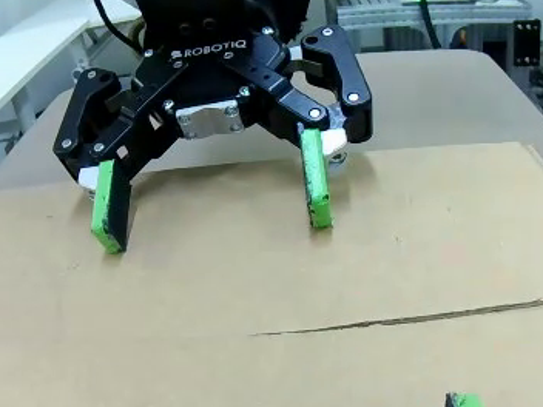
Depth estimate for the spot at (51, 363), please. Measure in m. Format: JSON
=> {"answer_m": 0.192}
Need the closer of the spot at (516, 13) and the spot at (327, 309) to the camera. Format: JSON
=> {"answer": "spot at (327, 309)"}
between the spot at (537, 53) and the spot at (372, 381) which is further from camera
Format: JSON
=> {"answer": "spot at (537, 53)"}
